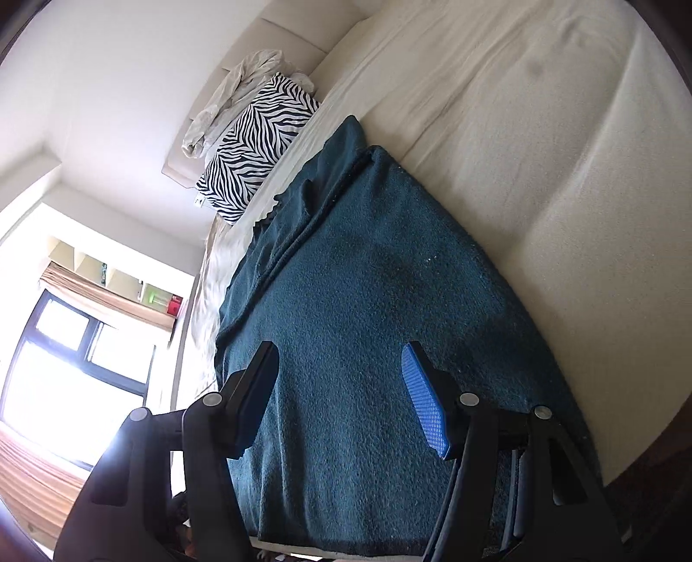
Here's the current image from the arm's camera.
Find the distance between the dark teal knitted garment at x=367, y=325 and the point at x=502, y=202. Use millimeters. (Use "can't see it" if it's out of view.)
125 mm

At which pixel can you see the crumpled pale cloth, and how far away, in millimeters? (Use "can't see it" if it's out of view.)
x=234, y=95, 853 mm

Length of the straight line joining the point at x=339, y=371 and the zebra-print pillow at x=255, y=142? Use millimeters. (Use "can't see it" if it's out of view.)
871 mm

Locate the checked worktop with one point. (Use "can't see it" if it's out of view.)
can't see it

